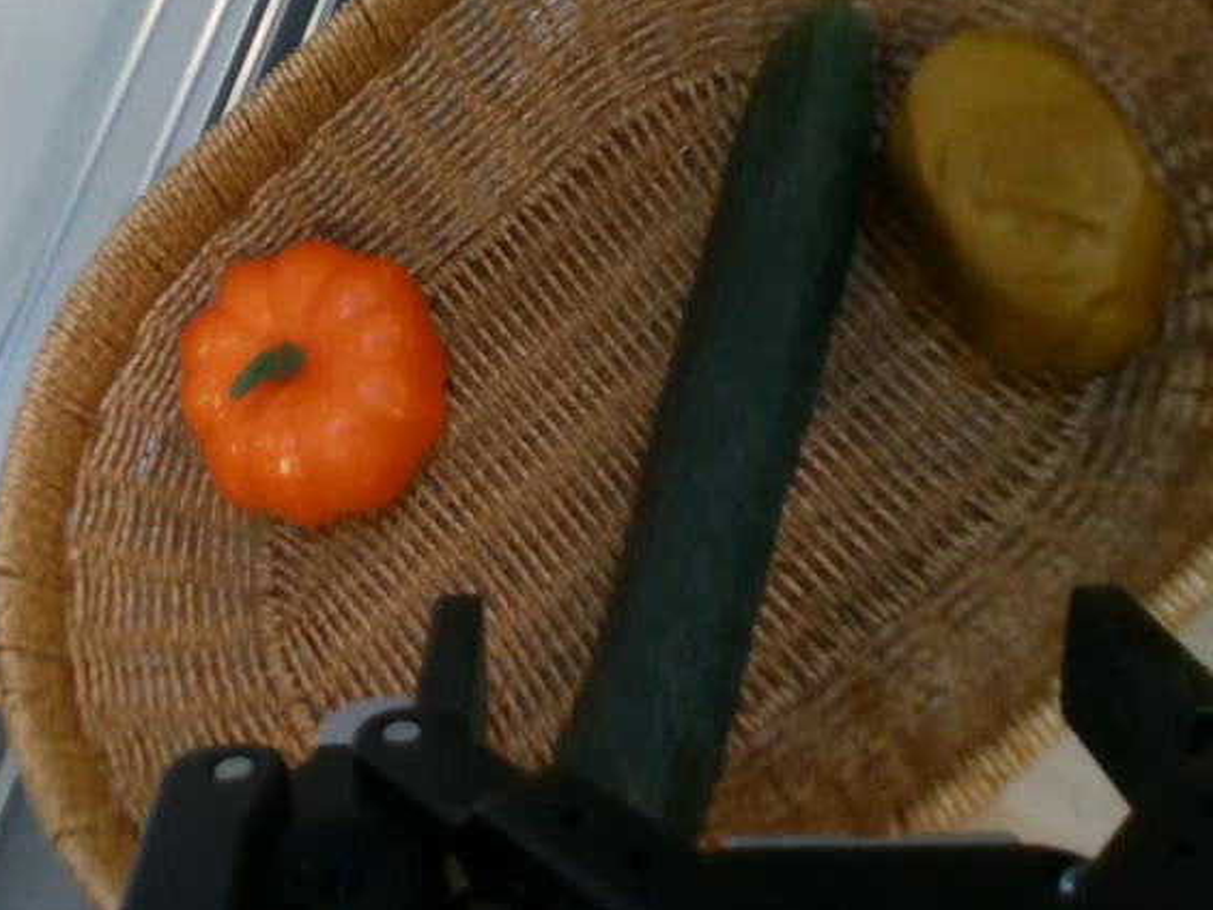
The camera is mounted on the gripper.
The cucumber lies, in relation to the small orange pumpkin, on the right side of it in the image.
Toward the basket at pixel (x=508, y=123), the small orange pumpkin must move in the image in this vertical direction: up.
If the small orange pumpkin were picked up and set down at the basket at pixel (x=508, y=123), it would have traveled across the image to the right.
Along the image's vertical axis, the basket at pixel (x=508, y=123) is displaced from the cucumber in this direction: up.
